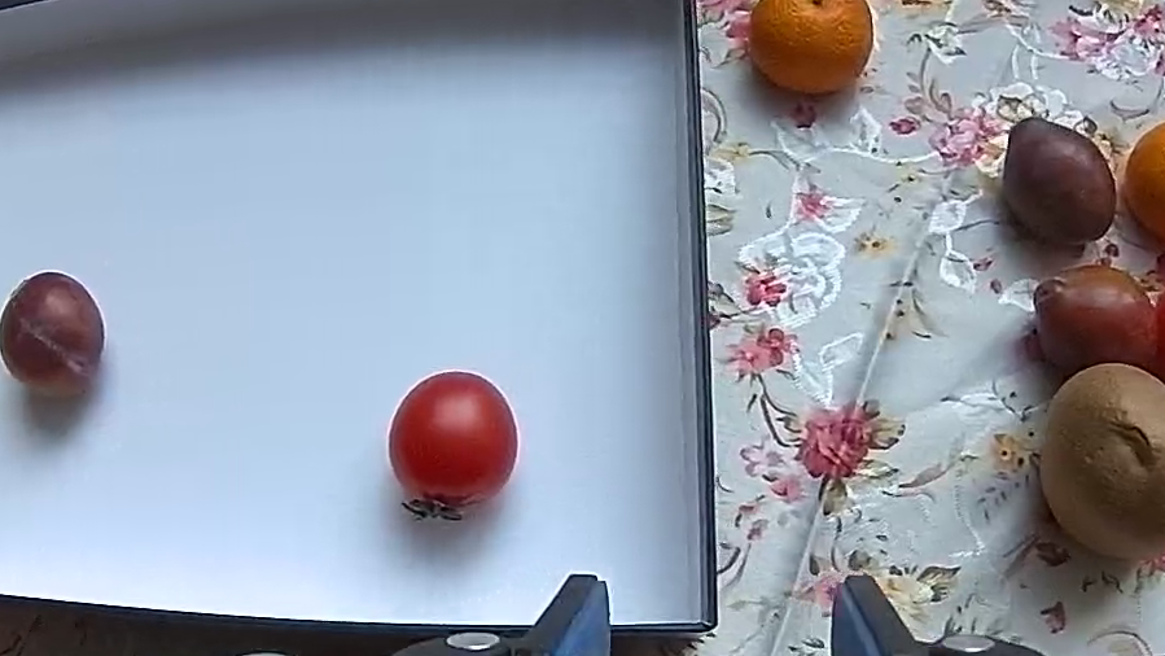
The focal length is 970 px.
Measuring horizontal pixel position from the image's left edge, is the brown kiwi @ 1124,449 farther from that edge than the mandarin @ 807,27?
=> yes
For a person facing the camera, which one is on their left, the small glossy red tomato @ 455,425 or the brown kiwi?
=> the brown kiwi
Suppose the small glossy red tomato @ 455,425 gets carried past the mandarin @ 807,27 to its far side. Would it go right or left across the image?
=> right
